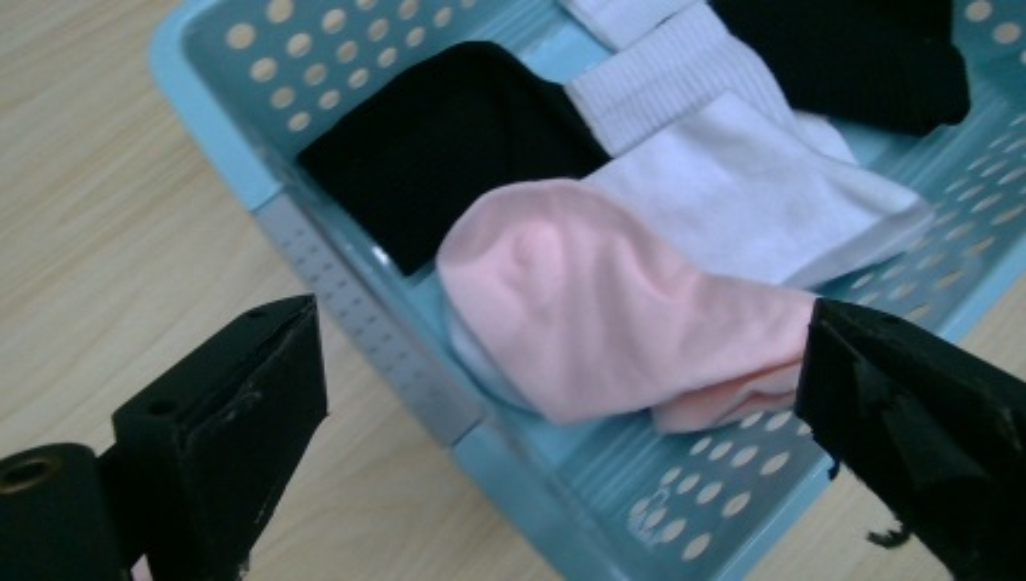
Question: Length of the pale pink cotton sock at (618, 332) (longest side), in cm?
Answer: roughly 12.4 cm

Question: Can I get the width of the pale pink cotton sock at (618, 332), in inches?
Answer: roughly 2.8 in

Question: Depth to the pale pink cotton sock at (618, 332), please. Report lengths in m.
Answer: roughly 0.182 m

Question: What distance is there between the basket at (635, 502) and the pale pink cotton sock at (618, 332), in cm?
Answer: roughly 6.1 cm

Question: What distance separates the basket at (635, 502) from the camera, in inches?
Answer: roughly 7.3 in

